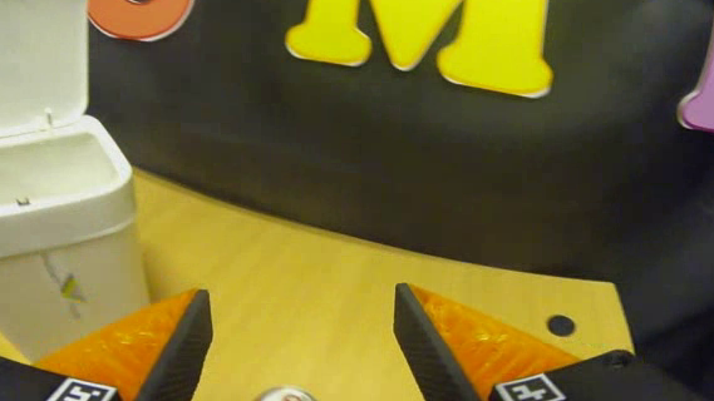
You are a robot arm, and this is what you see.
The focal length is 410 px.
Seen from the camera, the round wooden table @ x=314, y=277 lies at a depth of 62cm.
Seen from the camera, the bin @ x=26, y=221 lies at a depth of 21cm.
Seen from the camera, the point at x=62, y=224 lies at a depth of 23cm.
